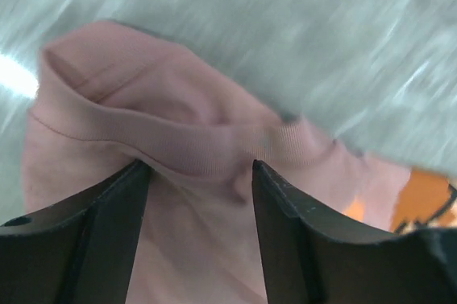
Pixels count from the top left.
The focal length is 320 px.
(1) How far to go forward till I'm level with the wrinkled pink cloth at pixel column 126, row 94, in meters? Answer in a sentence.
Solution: The axial distance from the jaws to the wrinkled pink cloth at pixel column 126, row 94 is 0.017 m.
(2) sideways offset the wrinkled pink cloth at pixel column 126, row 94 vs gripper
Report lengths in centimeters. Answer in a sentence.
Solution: With respect to the gripper tips, the lateral displacement of the wrinkled pink cloth at pixel column 126, row 94 is 3.2 cm to the left.
